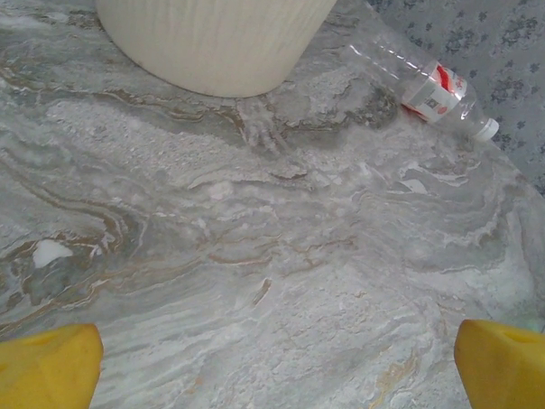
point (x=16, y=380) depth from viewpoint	2.5 inches
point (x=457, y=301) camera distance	13.6 inches
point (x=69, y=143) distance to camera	10.6 inches
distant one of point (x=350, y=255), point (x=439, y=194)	Point (x=439, y=194)
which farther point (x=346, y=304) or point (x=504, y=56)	Point (x=504, y=56)
